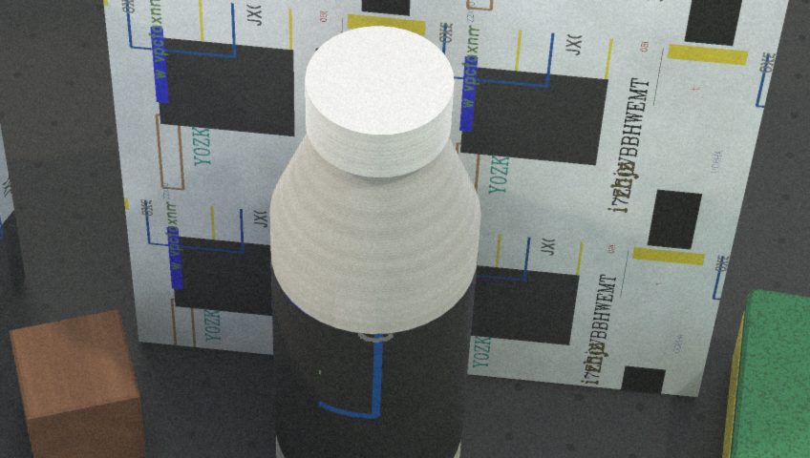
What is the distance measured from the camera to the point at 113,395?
531mm

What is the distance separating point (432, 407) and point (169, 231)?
0.081m

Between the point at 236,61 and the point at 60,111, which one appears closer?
the point at 236,61

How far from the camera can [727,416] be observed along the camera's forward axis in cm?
56.0

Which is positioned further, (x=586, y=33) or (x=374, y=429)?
(x=374, y=429)

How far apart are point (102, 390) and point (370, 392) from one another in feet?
0.245

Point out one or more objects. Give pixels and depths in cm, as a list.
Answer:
- cube [79, 388]: 53.2 cm

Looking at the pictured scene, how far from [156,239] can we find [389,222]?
101mm

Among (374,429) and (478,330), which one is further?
(478,330)

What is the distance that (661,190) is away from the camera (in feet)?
1.667

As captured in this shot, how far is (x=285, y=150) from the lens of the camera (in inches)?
20.10

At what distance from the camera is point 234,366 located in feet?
1.873

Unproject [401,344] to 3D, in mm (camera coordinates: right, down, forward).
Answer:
(-1, 25, 482)

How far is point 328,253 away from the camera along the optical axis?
0.464 m

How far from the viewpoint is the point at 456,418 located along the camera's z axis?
52.4 cm

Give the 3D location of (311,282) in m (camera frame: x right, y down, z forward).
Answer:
(-0.020, 0.011, 0.471)

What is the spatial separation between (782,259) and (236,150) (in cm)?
16.7

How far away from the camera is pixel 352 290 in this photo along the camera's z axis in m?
0.467
